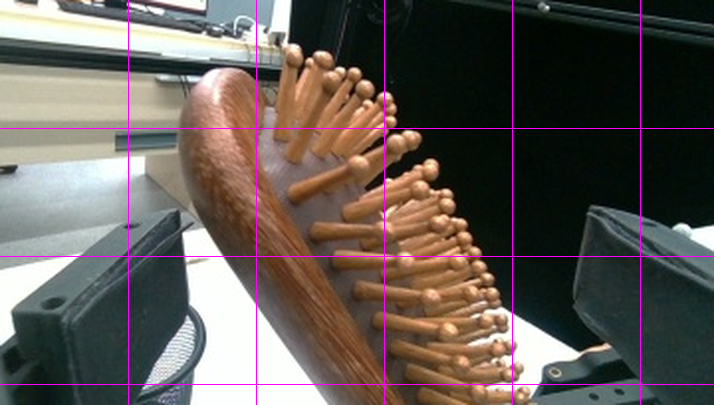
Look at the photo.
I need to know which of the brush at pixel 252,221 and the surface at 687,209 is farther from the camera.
the surface at 687,209

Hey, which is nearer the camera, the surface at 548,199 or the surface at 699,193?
the surface at 699,193

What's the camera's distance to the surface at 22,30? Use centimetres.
102.2 centimetres

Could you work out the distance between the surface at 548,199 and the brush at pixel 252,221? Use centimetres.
127.2 centimetres

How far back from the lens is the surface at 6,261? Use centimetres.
126.0 centimetres

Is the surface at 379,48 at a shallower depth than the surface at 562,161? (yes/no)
no

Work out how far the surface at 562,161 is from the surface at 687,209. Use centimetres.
28.9 centimetres

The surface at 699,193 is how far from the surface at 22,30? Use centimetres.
164.6 centimetres

